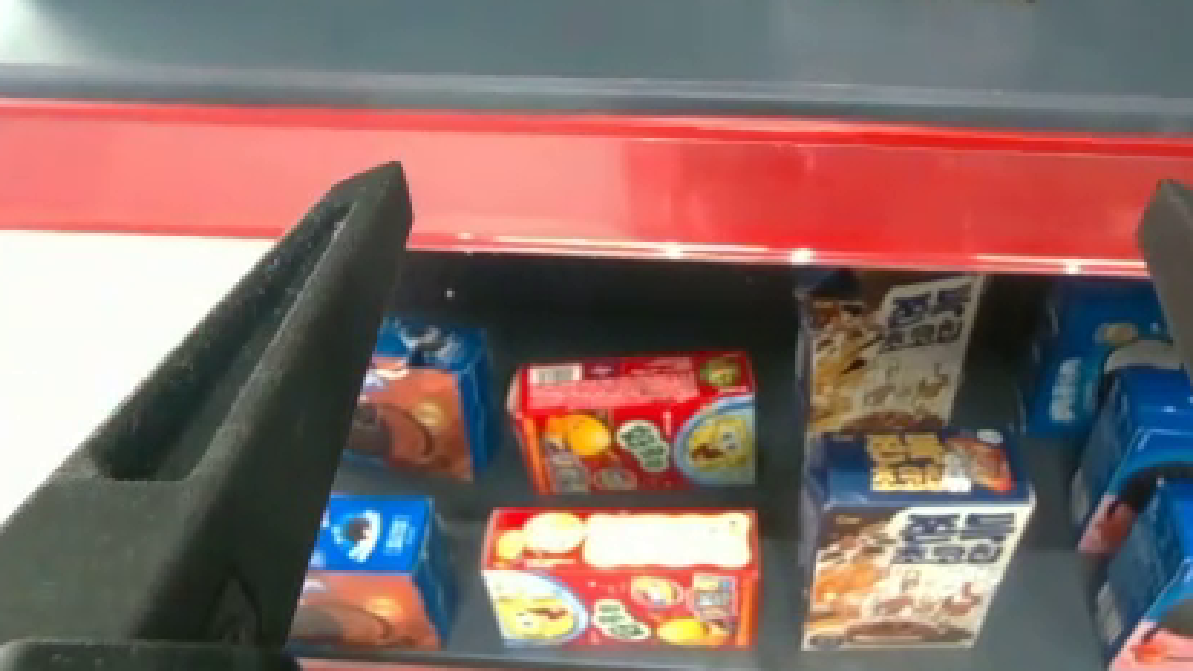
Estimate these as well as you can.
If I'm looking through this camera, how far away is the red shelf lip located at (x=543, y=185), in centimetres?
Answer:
28.1 cm
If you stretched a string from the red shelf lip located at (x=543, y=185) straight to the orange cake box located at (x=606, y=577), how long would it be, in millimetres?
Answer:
316 mm
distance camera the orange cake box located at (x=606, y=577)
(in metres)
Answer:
0.526 m
